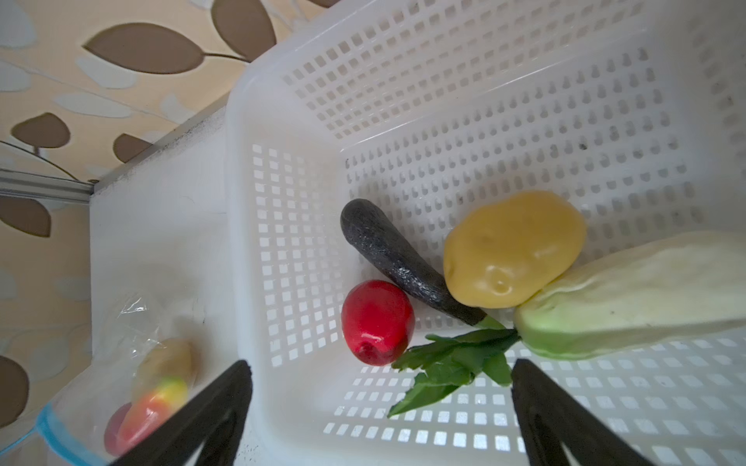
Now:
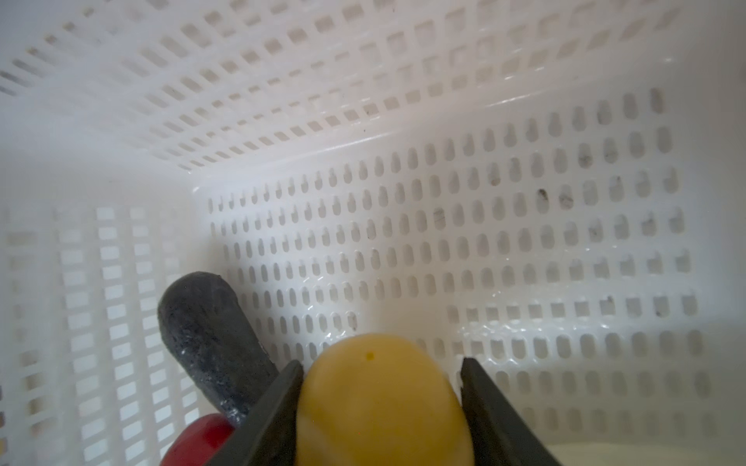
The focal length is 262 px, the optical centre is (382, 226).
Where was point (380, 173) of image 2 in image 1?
[467, 123]
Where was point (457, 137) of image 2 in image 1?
[518, 93]
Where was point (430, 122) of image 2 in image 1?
[499, 87]
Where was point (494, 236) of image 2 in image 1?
[547, 148]
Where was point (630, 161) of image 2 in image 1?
[628, 89]
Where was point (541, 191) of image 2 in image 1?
[575, 116]
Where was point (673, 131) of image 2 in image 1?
[652, 68]
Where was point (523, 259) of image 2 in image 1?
[568, 158]
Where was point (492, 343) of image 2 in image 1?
hidden
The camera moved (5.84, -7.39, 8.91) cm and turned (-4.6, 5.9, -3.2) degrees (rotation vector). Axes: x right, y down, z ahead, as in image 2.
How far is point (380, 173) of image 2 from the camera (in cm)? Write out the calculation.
Match in image 1: (467, 123)
Lens distortion: small
With the camera's turn undone = (467, 123) rotated by (4.6, -5.9, 3.2) degrees = (447, 106)
Disparity in x = 447 - 380 = 67 px
Pixels from centre = 447 - 382 = 65 px
Depth = (focal length * move right - pixels from centre * move ahead) / disparity = (262 * 5.84 - 65 * 8.91) / 67 = (1530.08 - 579.15) / 67 = 950.93 / 67 = 14.2 cm
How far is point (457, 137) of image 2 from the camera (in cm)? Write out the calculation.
Match in image 1: (518, 93)
Lens distortion: small, but non-square pixels can throw off triangulation
Depth: about 13.3 cm
